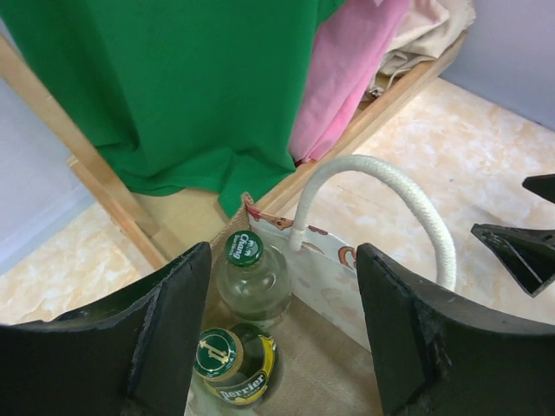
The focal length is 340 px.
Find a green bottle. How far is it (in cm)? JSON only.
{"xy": [253, 279], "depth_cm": 25.5}
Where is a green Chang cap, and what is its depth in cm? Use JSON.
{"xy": [244, 246], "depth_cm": 23.3}
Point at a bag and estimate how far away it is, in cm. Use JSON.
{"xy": [323, 338], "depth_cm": 35.7}
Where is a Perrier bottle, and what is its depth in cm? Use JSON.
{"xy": [238, 361], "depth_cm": 18.6}
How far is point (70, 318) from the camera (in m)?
0.071
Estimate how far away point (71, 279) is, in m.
0.400
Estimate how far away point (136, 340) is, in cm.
7.7
